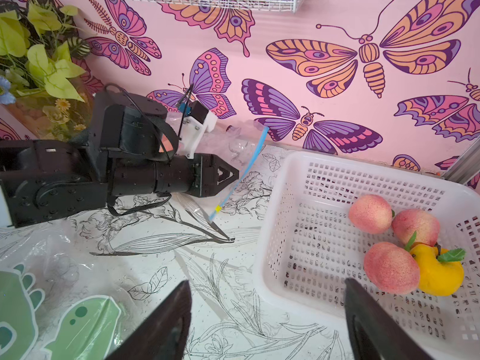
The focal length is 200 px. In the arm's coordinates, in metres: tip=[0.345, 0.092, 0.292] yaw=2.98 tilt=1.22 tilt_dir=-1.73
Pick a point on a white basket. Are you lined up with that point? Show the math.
White basket: pixel (283, 218)
Where the gripper would land if it went straight down: (269, 352)
Gap right in the image ≈ 0.025 m
Gap up in the image ≈ 0.173 m
Image right, in the arm's axes = (cos(yaw), sin(yaw)) = (cos(2.98), sin(2.98)) = (-0.987, 0.161)
Image up, in the arm's axes = (-sin(yaw), cos(yaw)) = (-0.161, -0.987)
Move = gap right × image right + gap up × image up = 0.025 × (-0.987, 0.161) + 0.173 × (-0.161, -0.987) = (-0.053, -0.167) m
Target = tip + move = (0.345, 0.092) + (-0.053, -0.167) = (0.292, -0.075) m
Length of the move = √((-0.053)² + (-0.167)²) = 0.175 m
Lined up (within 0.02 m)? 0.175 ≥ 0.02, so no
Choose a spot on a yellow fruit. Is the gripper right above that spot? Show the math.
Yellow fruit: pixel (436, 273)
Where the gripper would land if it went straight down: (269, 352)
Gap right in the image ≈ 0.252 m
Gap up in the image ≈ 0.084 m
Image right, in the arm's axes = (cos(yaw), sin(yaw)) = (cos(2.98), sin(2.98)) = (-0.987, 0.161)
Image up, in the arm's axes = (-sin(yaw), cos(yaw)) = (-0.161, -0.987)
Move = gap right × image right + gap up × image up = 0.252 × (-0.987, 0.161) + 0.084 × (-0.161, -0.987) = (-0.262, -0.042) m
Target = tip + move = (0.345, 0.092) + (-0.262, -0.042) = (0.083, 0.050) m
Length of the move = √((-0.262)² + (-0.042)²) = 0.265 m
Lined up (within 0.02 m)? 0.265 ≥ 0.02, so no
